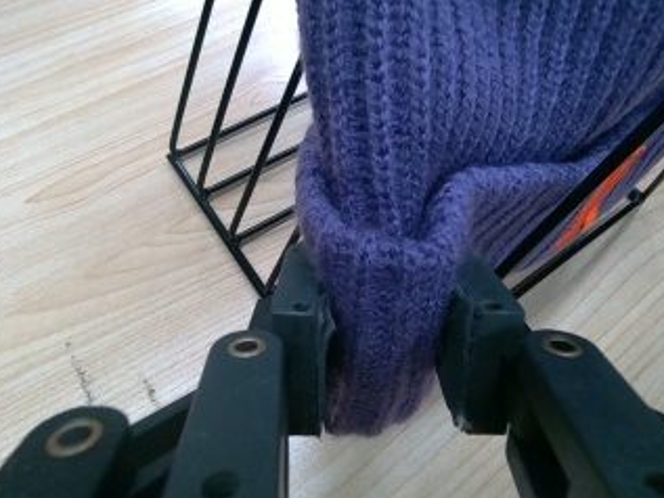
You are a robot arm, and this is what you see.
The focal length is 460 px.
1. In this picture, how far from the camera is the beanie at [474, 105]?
7.3 centimetres.
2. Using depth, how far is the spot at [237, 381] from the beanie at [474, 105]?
5.6 centimetres.
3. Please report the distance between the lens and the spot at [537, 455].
6.6 centimetres.
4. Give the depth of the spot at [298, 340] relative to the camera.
7.5 centimetres.
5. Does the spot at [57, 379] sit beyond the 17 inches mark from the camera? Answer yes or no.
No.
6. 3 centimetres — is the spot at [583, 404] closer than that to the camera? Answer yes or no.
No.
